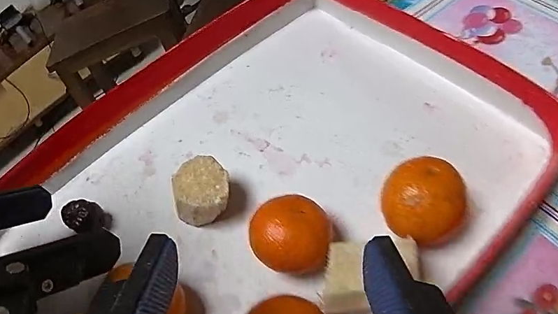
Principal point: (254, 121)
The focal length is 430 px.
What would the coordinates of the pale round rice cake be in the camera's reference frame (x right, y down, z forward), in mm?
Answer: [-30, 26, 193]
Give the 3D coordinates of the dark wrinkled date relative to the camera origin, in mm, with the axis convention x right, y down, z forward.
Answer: [-96, 42, 207]
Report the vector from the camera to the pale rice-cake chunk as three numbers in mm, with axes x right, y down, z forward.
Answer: [29, 52, 147]
